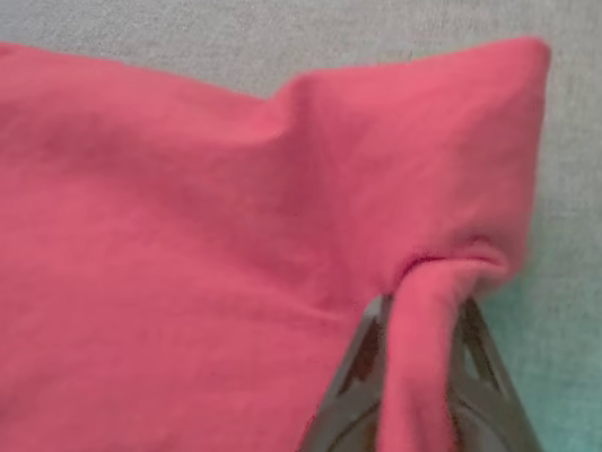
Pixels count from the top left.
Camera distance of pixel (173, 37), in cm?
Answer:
20.6 centimeters or so.
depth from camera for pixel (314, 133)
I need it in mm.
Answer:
I'd estimate 109 millimeters.
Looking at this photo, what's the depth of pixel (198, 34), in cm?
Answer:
Its depth is about 20.3 centimeters.
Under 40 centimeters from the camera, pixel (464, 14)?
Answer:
yes
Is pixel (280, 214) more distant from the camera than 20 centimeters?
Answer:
no
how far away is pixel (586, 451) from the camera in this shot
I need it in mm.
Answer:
87 millimeters.
